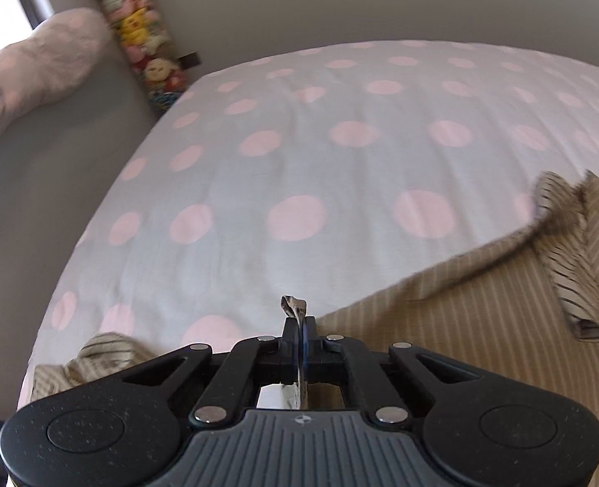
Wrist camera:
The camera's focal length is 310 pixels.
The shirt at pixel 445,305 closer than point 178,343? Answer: yep
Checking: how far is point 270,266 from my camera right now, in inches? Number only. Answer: 13.2
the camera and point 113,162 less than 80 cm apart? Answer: nope
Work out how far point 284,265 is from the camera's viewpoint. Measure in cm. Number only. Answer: 33.2
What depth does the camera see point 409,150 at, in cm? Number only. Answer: 40.6
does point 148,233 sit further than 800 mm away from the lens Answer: nope
